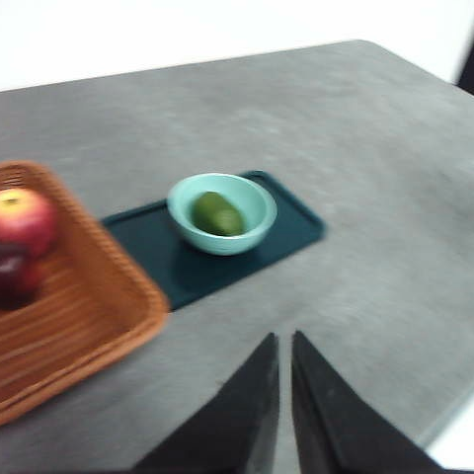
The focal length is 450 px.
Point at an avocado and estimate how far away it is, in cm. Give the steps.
Position in the image: (215, 216)
Endpoints: (192, 213), (240, 213)
Size in pixels = 240 − 192 = 48 px
Actual size ≈ 5.9 cm
Distance = focal length × actual size ÷ size in pixels = 450 × 5.9 ÷ 48 = 55.3 cm
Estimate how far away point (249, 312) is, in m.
0.50
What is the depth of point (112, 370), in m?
0.43
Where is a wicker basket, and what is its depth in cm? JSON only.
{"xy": [97, 308], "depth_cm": 46.3}
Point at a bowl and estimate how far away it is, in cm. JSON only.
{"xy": [255, 202], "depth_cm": 57.9}
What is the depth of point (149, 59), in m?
0.89
